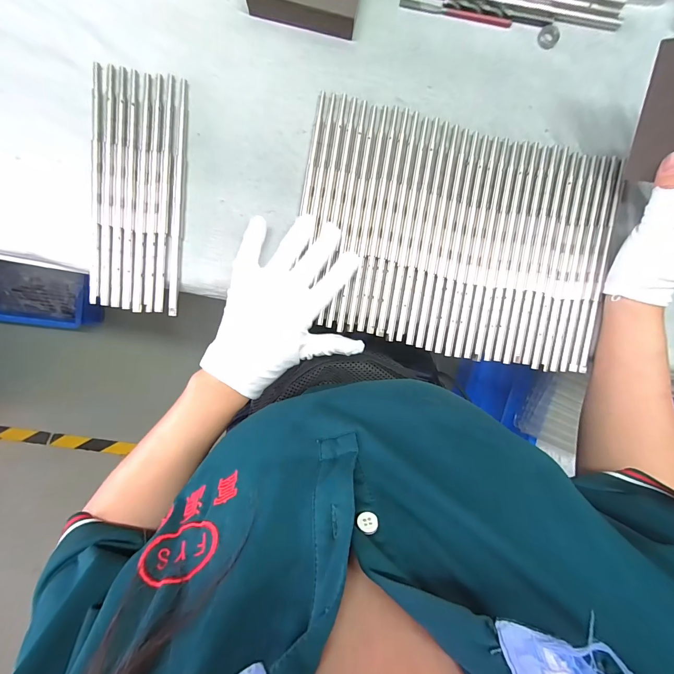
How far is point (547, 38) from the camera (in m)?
0.320
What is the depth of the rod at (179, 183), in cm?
30.9
